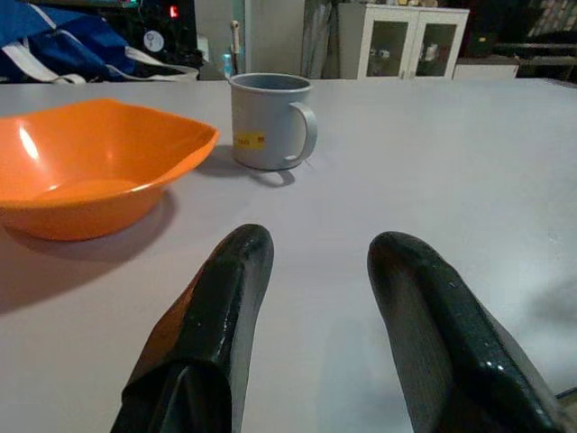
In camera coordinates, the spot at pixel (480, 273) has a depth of 24cm.
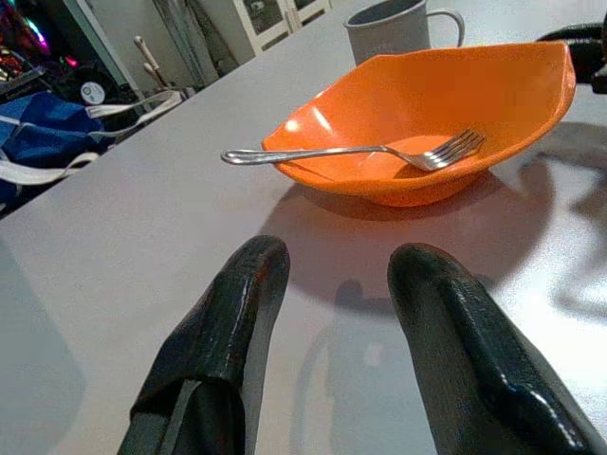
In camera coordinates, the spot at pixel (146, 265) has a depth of 32cm.
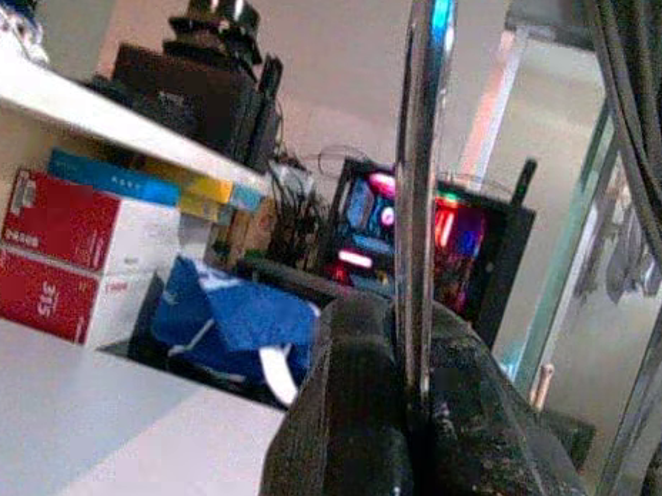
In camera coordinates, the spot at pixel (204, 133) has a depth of 104cm.
